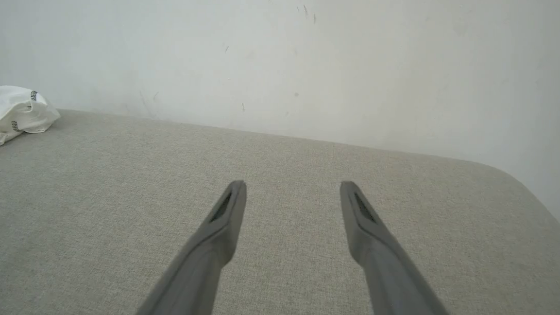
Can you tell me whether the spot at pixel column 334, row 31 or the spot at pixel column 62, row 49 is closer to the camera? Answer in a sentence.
I'd say the spot at pixel column 334, row 31.
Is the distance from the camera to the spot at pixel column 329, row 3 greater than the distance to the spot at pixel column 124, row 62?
no
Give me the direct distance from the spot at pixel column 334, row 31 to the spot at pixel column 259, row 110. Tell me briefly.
Around 23.4 cm.
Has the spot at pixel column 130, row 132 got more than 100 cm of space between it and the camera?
no
